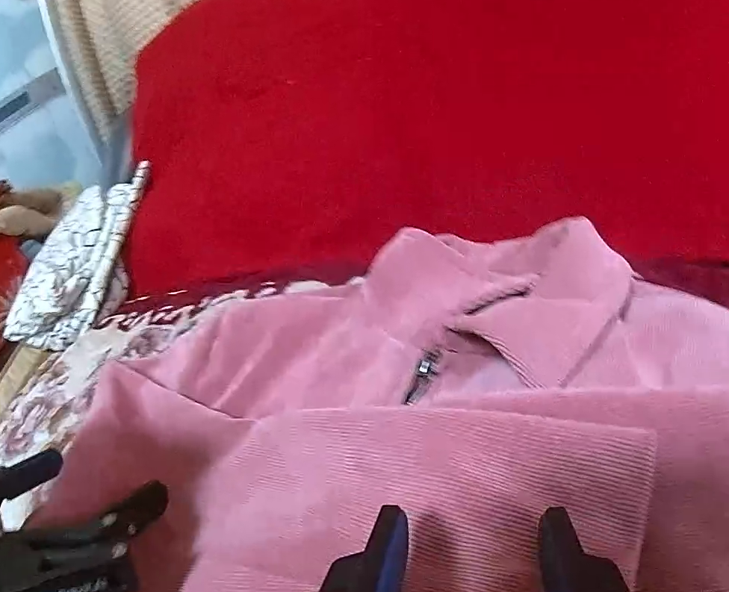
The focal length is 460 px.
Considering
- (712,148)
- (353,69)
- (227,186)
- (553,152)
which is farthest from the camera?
(227,186)

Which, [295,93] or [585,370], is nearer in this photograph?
[585,370]

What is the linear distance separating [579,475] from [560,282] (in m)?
0.121

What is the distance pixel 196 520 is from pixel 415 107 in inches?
15.50

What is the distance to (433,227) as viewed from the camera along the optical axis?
1.358ft

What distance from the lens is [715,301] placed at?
0.222m

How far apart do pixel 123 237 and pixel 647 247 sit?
75.9cm

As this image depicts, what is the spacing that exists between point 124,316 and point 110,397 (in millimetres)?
411

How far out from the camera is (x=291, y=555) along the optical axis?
141 mm

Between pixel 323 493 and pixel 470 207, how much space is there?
0.980 ft

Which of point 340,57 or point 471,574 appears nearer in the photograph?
point 471,574

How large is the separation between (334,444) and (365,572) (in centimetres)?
8.7

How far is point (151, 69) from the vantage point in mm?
756

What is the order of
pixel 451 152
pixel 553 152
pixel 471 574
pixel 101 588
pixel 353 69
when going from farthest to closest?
pixel 353 69 > pixel 451 152 > pixel 553 152 > pixel 101 588 > pixel 471 574

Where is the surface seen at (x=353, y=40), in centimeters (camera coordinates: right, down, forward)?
(-2.8, -29.6, 47.3)

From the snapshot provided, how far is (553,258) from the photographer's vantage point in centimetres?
23.0

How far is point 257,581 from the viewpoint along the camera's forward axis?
13.9 centimetres

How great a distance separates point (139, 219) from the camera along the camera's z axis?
2.371 ft

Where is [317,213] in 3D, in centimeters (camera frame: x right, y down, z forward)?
(-5.3, -8.9, 49.0)

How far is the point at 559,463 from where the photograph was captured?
119 millimetres

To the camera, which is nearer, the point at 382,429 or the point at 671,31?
the point at 382,429

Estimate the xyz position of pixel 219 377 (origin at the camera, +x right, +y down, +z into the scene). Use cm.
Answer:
(-10.2, 5.1, 30.3)

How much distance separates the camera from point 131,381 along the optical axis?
294 millimetres
